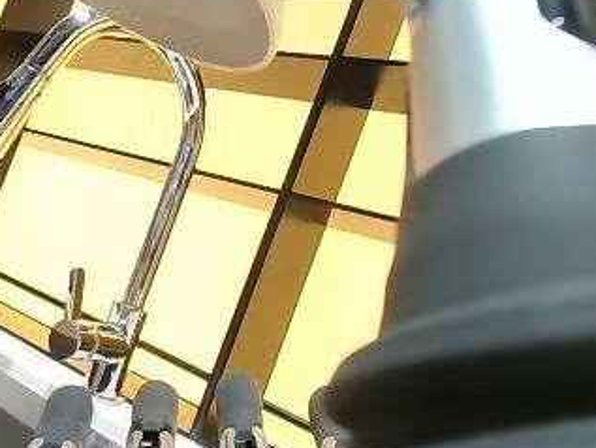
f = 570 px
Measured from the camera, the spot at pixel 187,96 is 523 mm away.
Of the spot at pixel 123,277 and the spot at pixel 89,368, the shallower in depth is the spot at pixel 89,368.
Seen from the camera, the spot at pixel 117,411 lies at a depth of 519 mm.
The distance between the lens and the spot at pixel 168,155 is 738 mm.
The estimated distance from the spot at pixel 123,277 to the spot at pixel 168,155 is 170 mm.
